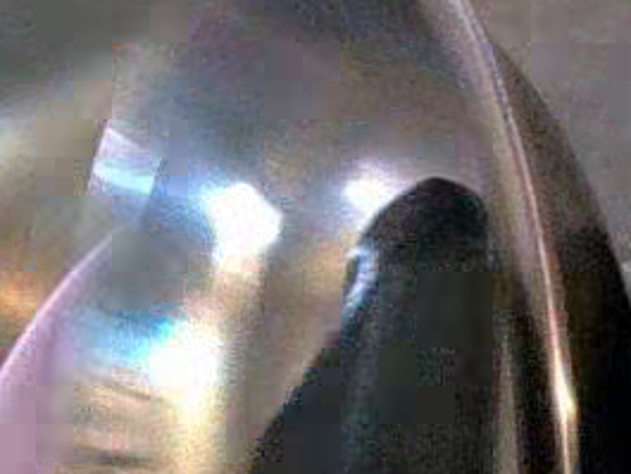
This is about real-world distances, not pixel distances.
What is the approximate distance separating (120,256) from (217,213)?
0.02 metres

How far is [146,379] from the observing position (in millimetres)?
193

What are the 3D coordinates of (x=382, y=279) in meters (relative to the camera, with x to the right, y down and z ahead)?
(0.005, 0.003, 0.078)

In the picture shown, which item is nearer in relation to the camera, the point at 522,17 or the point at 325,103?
the point at 325,103

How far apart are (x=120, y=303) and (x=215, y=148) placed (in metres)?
0.04

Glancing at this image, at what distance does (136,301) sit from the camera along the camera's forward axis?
19.6 cm

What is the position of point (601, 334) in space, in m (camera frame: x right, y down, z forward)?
(0.024, 0.008, 0.078)

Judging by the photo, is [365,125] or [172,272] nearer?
[365,125]

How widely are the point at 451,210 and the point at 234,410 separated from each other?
0.11 metres

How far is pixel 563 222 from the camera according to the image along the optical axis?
8.1cm

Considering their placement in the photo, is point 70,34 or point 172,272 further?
point 70,34

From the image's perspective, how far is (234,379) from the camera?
189 millimetres

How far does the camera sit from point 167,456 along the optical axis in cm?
19.4

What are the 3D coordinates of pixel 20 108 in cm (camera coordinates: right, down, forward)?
(-9.0, -4.1, 31.7)

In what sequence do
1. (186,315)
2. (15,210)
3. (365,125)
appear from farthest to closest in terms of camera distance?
(15,210) > (186,315) > (365,125)

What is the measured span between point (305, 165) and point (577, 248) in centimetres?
10.1

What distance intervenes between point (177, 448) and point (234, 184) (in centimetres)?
5.1

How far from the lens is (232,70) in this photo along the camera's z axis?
176mm

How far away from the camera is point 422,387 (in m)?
0.07

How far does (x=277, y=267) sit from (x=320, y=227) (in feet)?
0.04

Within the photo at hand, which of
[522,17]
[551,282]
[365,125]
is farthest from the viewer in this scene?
[522,17]

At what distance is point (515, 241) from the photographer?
7.9 centimetres

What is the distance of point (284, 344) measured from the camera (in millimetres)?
184
